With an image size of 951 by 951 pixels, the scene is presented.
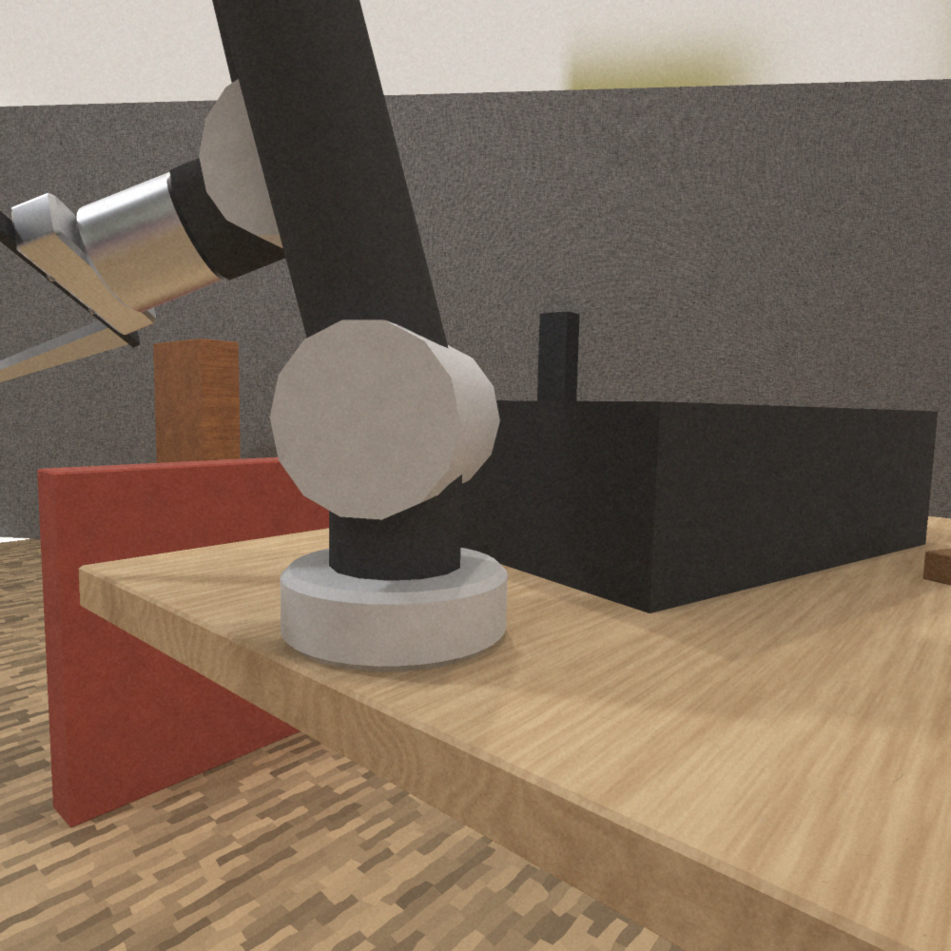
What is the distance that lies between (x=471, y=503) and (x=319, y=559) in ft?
0.630

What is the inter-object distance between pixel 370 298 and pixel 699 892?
0.806 ft

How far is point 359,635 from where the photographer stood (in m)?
0.280

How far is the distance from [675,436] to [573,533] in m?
0.091

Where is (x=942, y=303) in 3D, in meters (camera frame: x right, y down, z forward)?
(2.362, -0.867, 3.322)

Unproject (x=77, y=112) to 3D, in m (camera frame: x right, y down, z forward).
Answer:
(-2.241, -2.043, 3.702)

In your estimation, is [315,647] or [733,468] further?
[733,468]

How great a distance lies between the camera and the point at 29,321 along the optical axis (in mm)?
3858

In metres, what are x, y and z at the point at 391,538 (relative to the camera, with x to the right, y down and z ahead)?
(-0.038, 0.029, 0.298)

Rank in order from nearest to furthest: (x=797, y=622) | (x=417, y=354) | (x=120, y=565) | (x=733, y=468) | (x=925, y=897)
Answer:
(x=925, y=897) → (x=417, y=354) → (x=797, y=622) → (x=733, y=468) → (x=120, y=565)

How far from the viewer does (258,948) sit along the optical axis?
1030 mm

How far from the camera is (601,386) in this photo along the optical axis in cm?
354.3

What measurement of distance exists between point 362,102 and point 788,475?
0.348m

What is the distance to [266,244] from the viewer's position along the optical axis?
0.377 metres

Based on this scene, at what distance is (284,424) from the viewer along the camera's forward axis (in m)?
0.288

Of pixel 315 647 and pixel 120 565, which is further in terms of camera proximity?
pixel 120 565

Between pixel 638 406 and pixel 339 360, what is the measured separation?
178 millimetres

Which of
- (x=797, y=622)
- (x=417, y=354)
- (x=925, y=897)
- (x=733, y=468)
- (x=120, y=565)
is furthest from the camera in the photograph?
(x=120, y=565)

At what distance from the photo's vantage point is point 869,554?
1.742ft

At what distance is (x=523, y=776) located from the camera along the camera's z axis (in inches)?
8.20

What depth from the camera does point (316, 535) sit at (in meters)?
0.575

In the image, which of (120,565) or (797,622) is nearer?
(797,622)

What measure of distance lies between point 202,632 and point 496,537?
0.218m
